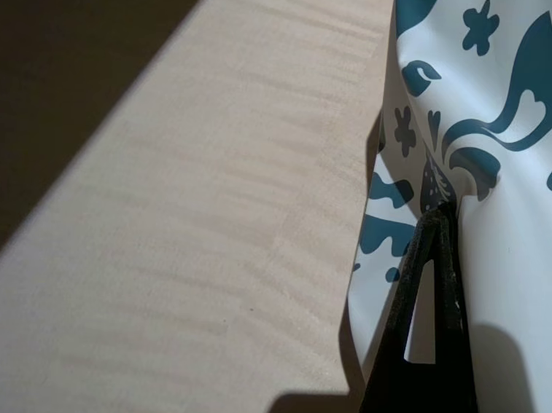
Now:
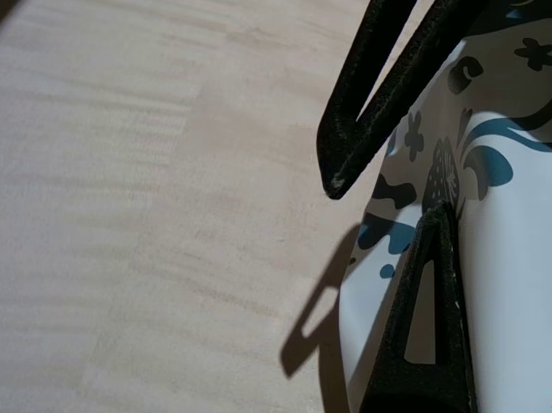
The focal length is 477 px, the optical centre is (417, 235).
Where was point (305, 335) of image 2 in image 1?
hidden
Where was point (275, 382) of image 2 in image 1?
hidden
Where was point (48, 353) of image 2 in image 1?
[251, 218]
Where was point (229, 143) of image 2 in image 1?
hidden
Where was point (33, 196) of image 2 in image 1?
[253, 91]
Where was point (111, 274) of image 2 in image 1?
[302, 166]
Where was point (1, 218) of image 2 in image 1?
[230, 105]
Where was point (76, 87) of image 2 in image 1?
[293, 4]
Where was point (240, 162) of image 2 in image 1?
hidden
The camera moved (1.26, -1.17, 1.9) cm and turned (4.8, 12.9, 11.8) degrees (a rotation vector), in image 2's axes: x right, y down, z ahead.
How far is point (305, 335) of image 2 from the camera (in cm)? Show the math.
Match in image 1: hidden, so can't triangulate
Depth ≈ 17.3 cm
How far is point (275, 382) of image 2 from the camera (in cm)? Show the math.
Match in image 1: hidden, so can't triangulate
Depth ≈ 16.2 cm
